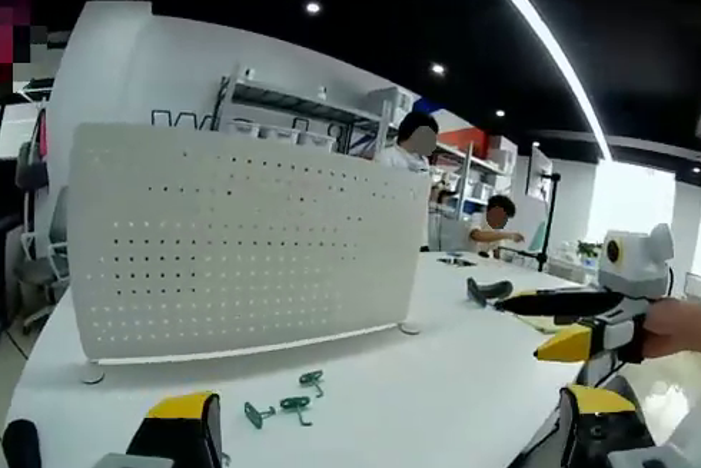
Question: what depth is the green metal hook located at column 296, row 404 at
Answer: Approximately 37.8 cm.

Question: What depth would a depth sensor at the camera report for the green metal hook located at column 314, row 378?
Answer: Approximately 45.2 cm.

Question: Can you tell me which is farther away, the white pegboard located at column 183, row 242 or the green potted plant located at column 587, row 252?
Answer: The green potted plant.

